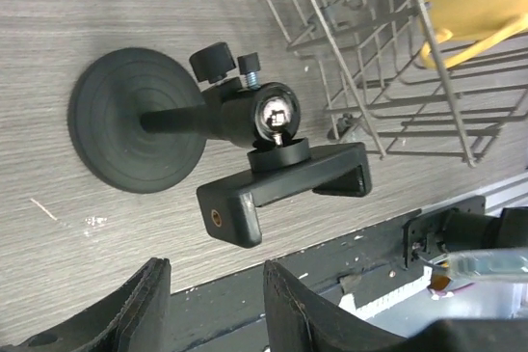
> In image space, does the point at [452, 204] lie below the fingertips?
no
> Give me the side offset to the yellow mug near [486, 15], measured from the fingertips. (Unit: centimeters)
right by 24.2
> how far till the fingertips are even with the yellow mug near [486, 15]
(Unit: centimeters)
27.4
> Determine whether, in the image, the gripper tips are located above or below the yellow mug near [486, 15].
below
